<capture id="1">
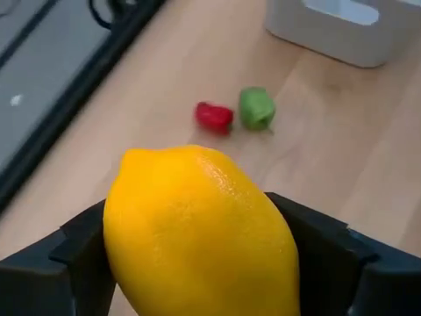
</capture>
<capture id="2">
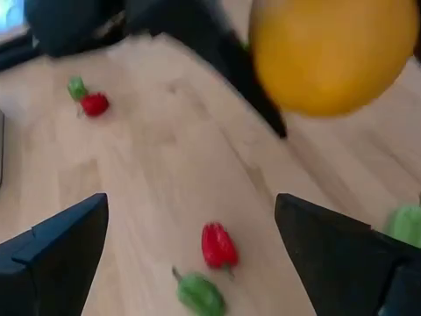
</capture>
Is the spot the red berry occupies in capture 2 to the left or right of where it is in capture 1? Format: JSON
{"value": "left"}
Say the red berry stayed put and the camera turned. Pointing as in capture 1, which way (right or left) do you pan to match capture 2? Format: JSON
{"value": "right"}
